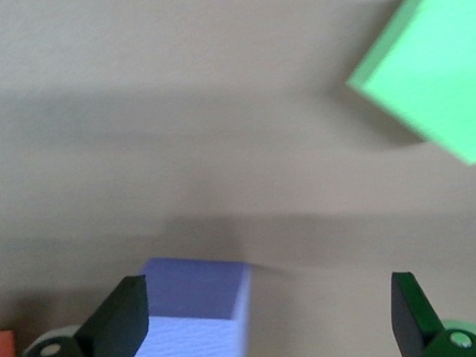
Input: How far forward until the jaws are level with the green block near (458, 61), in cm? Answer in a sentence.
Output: For the fingertips to be even with the green block near (458, 61), the arm must advance 2.2 centimeters.
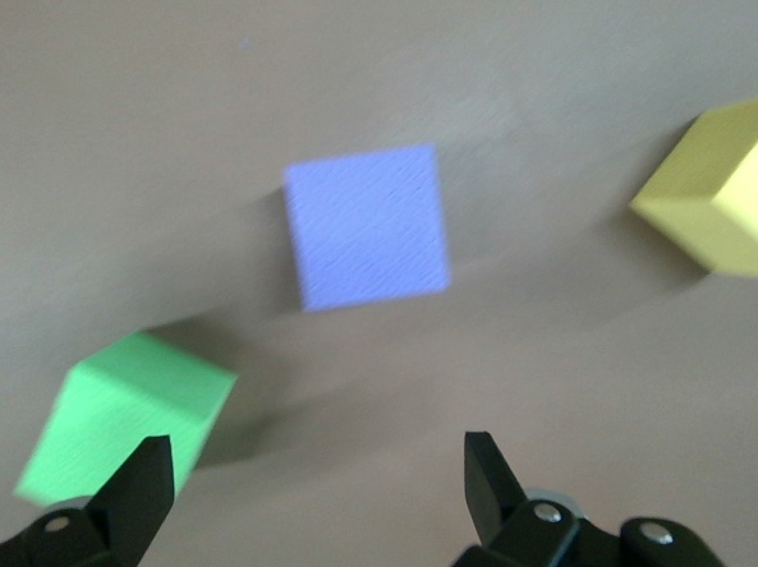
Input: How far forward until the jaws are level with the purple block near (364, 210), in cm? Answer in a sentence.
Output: For the fingertips to be even with the purple block near (364, 210), the arm must advance 4.9 centimeters.
